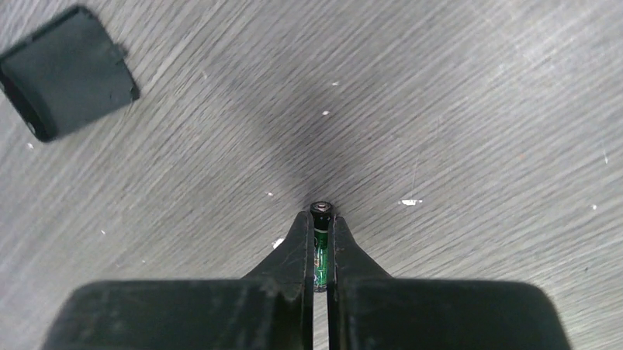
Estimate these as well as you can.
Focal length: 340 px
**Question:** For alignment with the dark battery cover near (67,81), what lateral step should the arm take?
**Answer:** 111 millimetres to the left

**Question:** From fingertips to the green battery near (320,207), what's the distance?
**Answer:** 8 millimetres

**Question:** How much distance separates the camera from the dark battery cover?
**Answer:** 143 millimetres

